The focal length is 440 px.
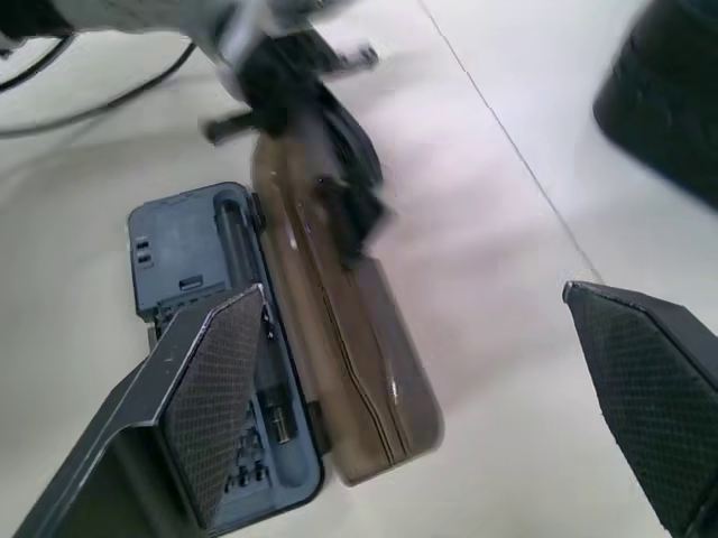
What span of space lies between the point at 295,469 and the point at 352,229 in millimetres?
122

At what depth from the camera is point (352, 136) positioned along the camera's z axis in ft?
0.746

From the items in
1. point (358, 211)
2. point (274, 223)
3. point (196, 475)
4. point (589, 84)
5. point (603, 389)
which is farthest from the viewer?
point (589, 84)

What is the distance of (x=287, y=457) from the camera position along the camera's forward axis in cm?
22.0

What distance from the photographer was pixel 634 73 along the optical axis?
0.291m

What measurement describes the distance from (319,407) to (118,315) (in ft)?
0.458

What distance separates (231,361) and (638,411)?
0.237ft

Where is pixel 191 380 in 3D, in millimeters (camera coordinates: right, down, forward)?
(-24, 17, 66)

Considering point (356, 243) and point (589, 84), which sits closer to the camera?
point (356, 243)

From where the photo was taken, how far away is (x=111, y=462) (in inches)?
2.17

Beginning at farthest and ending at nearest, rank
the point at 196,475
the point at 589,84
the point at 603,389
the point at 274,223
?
1. the point at 589,84
2. the point at 274,223
3. the point at 603,389
4. the point at 196,475

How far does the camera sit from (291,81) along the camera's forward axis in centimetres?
24.3

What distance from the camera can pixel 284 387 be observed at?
0.770ft

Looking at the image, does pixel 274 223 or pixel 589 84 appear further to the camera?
pixel 589 84

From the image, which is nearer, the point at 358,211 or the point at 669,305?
the point at 669,305

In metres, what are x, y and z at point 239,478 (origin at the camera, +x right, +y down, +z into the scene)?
(-0.056, 0.103, 0.216)

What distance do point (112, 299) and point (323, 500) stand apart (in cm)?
17.6

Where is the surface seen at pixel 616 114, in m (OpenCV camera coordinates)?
(0.188, -0.110, 0.313)

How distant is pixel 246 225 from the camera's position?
0.927 feet

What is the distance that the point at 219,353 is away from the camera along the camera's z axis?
7.7cm

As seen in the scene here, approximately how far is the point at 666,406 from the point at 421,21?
0.413 meters

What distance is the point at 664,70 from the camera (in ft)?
0.909

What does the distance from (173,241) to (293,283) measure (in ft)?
0.287
